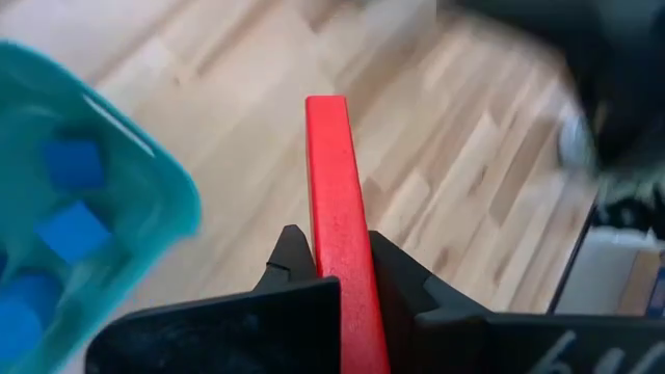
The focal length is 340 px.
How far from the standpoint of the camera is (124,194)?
24.9 cm

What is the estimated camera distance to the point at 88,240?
0.703ft

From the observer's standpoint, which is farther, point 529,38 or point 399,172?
point 399,172

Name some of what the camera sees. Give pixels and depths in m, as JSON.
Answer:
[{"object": "long red block", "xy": [330, 167], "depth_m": 0.110}]

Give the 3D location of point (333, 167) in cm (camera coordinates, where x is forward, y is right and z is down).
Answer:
(11.0, -0.1, -0.7)

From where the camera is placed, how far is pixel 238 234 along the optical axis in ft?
0.968

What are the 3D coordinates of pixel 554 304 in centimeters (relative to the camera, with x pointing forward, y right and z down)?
(55.1, 36.3, 19.0)

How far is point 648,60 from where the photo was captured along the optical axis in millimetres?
104

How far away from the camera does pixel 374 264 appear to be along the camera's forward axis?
0.093 metres

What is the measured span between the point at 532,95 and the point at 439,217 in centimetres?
26.6

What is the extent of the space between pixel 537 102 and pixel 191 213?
1.736ft

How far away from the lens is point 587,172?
0.518 metres

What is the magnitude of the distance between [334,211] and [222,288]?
22.5 cm

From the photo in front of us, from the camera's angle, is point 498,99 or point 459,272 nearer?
point 459,272

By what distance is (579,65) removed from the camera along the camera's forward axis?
0.381ft

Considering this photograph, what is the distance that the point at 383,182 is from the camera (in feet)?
1.221

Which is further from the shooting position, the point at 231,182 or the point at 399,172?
the point at 399,172

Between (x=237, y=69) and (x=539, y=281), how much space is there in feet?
1.755
